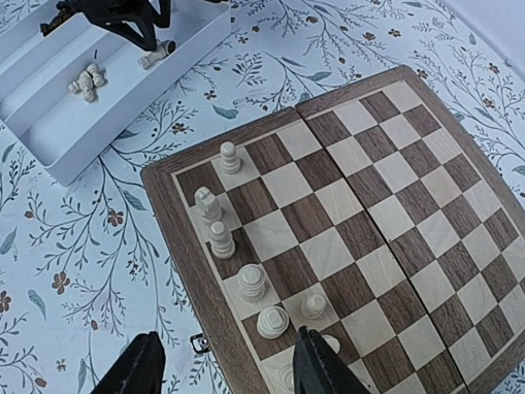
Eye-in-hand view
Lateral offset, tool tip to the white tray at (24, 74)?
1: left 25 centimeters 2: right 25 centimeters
1

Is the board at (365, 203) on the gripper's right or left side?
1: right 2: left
1

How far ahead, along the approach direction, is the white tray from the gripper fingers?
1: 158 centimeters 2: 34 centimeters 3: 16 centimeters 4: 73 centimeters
2

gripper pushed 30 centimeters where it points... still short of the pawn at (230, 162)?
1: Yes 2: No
2

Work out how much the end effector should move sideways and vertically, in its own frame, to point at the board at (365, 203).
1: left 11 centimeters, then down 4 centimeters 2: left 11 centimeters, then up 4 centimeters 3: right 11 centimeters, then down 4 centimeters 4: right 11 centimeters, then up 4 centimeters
3

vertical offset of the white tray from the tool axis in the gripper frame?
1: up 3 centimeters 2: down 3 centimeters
1

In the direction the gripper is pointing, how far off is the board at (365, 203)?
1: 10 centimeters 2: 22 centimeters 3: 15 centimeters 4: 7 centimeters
3

